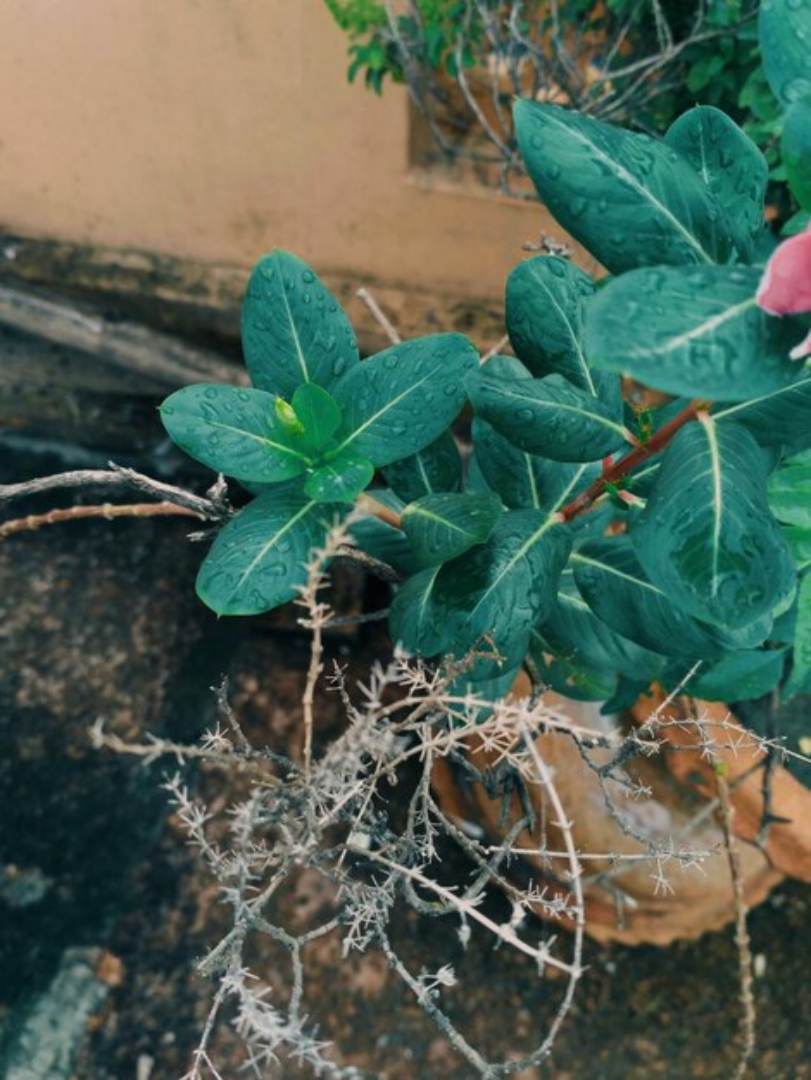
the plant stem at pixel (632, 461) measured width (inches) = 0.2
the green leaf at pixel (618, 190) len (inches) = 2.6
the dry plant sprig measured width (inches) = 6.6
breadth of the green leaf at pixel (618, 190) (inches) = 1.3
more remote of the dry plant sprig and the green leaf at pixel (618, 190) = dry plant sprig
